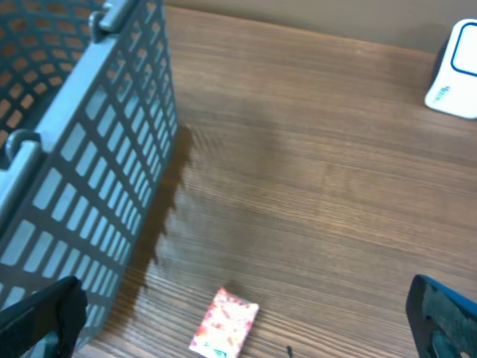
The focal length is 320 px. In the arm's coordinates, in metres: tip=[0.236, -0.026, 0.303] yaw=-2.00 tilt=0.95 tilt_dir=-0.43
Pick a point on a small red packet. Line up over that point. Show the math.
Small red packet: pixel (225, 323)
Spot straight below the gripper: (246, 335)
Offset right in the picture ~ -0.023 m
Offset up in the picture ~ 0.012 m
Picture right, in the arm's axes = (cos(yaw), sin(yaw)) = (cos(-2.00), sin(-2.00)) = (-0.416, -0.909)
Picture up, in the arm's axes = (-sin(yaw), cos(yaw)) = (0.909, -0.416)
Move = offset right * picture right + offset up * picture up = -0.023 * (-0.416, -0.909) + 0.012 * (0.909, -0.416) = (0.020, 0.016) m
Goal = tip + move = (0.236, -0.026) + (0.020, 0.016) = (0.256, -0.010) m
Distance to move = sqrt(0.020**2 + 0.016**2) = 0.026 m
Already lined up (within 0.02 m)? 0.026 >= 0.02, so no
